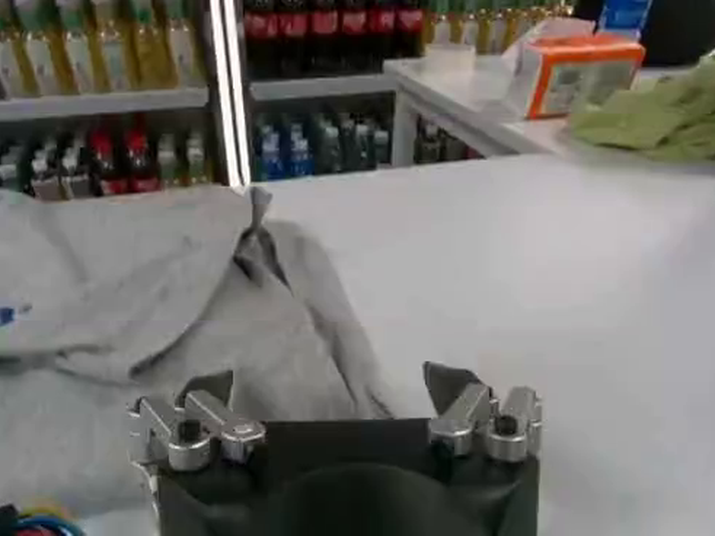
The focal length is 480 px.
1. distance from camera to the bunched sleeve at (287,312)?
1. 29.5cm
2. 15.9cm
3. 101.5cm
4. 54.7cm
1
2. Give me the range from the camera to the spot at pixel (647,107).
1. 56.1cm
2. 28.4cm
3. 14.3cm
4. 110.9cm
1
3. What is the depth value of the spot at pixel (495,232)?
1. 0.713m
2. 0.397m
2
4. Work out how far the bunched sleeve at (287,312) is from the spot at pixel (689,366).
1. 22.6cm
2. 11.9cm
1
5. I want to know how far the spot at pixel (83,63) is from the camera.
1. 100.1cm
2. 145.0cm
1
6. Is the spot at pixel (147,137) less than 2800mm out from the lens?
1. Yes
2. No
1
